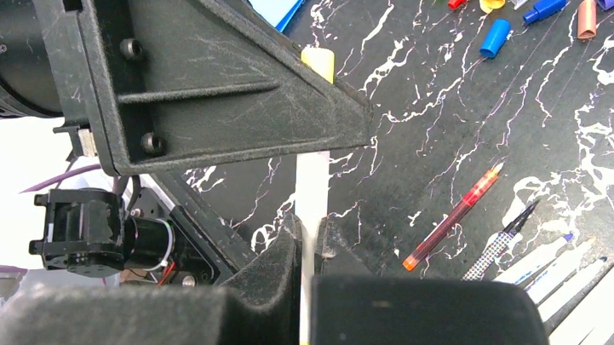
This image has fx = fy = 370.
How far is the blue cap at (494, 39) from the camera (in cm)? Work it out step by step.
Physical span ≈ 3.5 cm
Endpoints: (486, 56), (505, 20)
Span in the image = √((505 − 486)² + (56 − 20)²) = 41 px
Depth = focal length × physical span ÷ span in the image = 370 × 3.5 ÷ 41 = 31.6 cm
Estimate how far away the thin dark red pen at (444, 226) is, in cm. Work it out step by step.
Physical span ≈ 12.2 cm
Endpoints: (406, 268), (502, 164)
Span in the image = √((502 − 406)² + (268 − 164)²) = 142 px
Depth = focal length × physical span ÷ span in the image = 370 × 12.2 ÷ 142 = 31.8 cm
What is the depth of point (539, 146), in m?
0.30
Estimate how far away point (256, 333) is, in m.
0.05
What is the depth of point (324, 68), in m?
0.13
